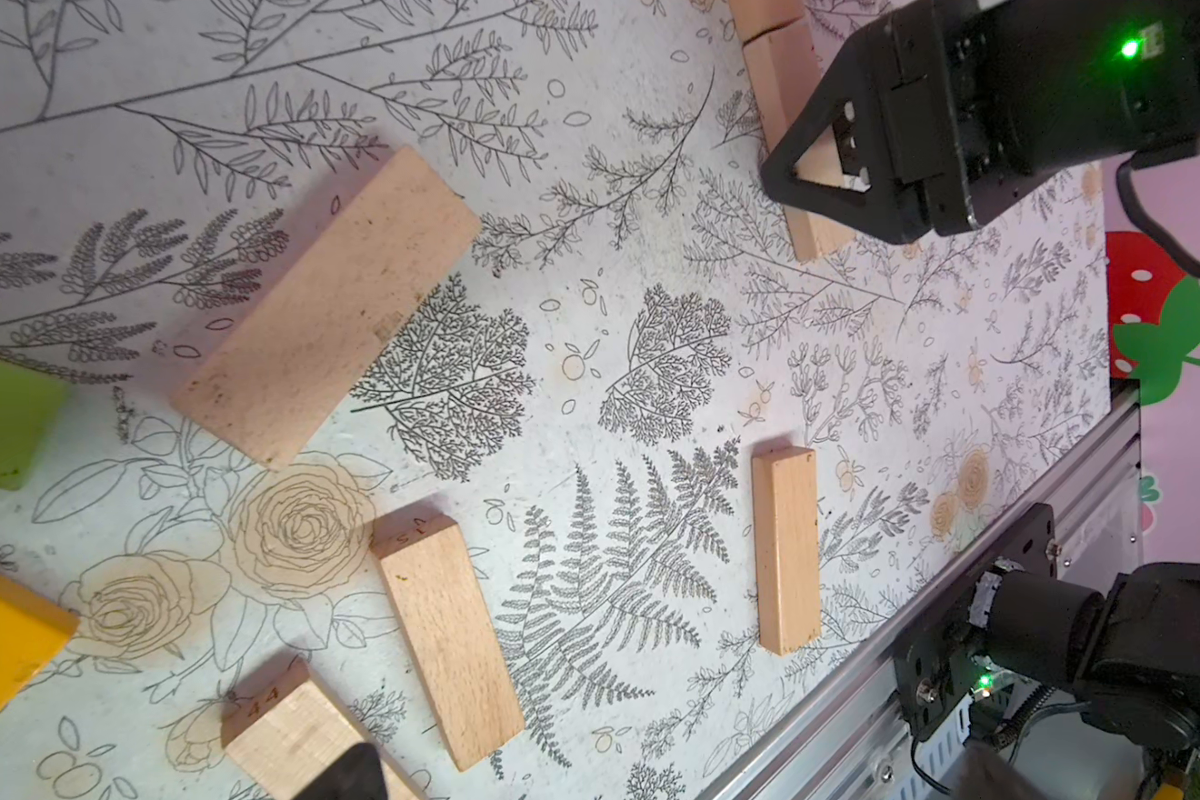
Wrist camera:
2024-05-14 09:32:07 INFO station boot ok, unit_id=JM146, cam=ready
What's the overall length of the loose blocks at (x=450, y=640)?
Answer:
Approximately 82mm
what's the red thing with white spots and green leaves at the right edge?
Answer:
It's a picture of a strawberry on the pink surface.
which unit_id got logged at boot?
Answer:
The logged unit_id is JM146.
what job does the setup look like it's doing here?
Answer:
It looks like robot arms are picking up or arranging pieces scattered on a table.
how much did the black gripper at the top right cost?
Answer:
Can't tell from a photo.
